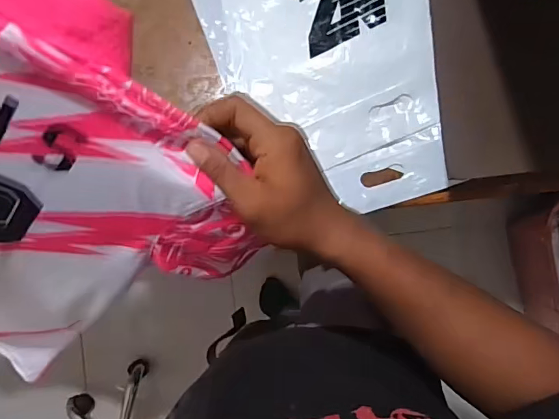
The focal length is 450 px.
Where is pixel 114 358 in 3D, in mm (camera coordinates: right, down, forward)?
(-537, 487, 1510)

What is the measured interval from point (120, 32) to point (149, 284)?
1332 mm

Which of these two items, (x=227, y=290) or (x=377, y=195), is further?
(x=227, y=290)

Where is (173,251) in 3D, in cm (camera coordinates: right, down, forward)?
(-10.1, 4.1, 44.2)

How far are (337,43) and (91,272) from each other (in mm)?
468

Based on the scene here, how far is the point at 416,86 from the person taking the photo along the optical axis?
67.3cm

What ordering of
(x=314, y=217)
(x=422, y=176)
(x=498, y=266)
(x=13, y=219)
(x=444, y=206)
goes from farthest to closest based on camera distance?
(x=444, y=206) > (x=498, y=266) > (x=422, y=176) > (x=13, y=219) > (x=314, y=217)

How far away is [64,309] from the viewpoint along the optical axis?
54.8 cm

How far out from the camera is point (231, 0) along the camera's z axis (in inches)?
28.08

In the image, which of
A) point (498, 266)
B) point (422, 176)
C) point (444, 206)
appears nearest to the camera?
point (422, 176)

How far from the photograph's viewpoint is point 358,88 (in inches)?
26.94

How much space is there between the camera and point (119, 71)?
298 millimetres

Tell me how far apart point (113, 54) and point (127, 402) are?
1.276 metres

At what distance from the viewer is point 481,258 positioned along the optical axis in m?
1.409

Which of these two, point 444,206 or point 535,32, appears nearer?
point 535,32

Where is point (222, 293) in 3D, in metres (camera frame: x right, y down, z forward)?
(-0.182, 0.273, 1.484)

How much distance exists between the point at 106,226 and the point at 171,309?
3.911 ft

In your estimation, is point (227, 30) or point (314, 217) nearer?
point (314, 217)

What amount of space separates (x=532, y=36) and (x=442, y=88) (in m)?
0.318

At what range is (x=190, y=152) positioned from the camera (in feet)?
1.082

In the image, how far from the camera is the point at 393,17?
658mm

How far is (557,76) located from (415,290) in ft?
1.898

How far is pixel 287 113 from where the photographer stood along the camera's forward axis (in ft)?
2.295
